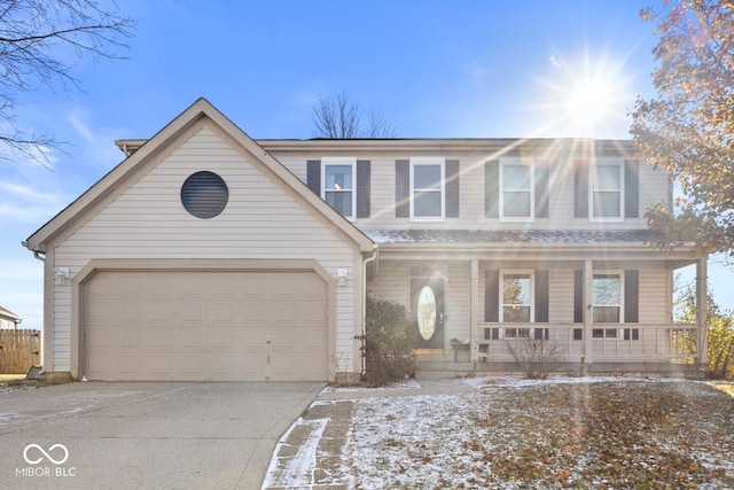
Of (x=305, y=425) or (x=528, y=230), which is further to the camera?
(x=528, y=230)

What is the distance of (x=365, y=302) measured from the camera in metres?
9.39

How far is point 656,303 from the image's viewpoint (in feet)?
39.7

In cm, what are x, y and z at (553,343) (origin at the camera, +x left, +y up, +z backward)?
(-463, -245, -1128)

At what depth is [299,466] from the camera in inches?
171

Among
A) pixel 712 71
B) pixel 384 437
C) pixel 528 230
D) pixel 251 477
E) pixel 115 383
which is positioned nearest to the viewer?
pixel 251 477

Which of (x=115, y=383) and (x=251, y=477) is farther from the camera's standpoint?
(x=115, y=383)

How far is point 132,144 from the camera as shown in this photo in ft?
41.5

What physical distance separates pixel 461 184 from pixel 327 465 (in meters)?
9.44

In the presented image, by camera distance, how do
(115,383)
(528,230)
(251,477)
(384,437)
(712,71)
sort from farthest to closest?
(528,230), (115,383), (712,71), (384,437), (251,477)

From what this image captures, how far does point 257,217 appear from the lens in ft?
30.7

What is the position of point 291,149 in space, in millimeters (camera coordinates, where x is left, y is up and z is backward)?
(2078, 2633, -12562)

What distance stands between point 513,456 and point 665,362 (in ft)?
27.0

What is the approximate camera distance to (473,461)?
4.48 metres

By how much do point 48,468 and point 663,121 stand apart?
995 centimetres

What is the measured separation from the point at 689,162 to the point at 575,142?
5.03 metres

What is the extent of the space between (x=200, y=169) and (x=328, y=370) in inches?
194

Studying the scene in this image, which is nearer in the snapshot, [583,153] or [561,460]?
[561,460]

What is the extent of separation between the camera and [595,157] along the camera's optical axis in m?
12.4

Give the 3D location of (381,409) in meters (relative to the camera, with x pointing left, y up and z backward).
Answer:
(-0.21, -2.45, -6.79)

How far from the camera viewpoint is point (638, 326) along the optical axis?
10.7 metres

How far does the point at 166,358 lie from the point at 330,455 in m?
5.99

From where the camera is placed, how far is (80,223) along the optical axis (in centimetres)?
934
